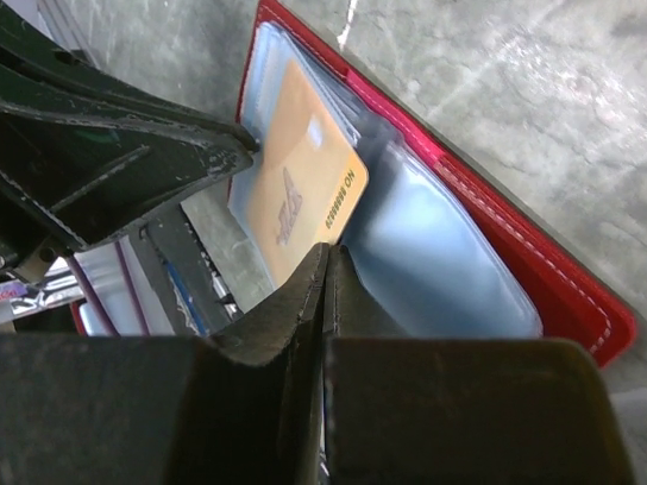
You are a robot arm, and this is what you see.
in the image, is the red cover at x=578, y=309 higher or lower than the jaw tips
lower

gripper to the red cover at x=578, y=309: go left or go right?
right

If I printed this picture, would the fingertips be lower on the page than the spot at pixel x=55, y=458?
no

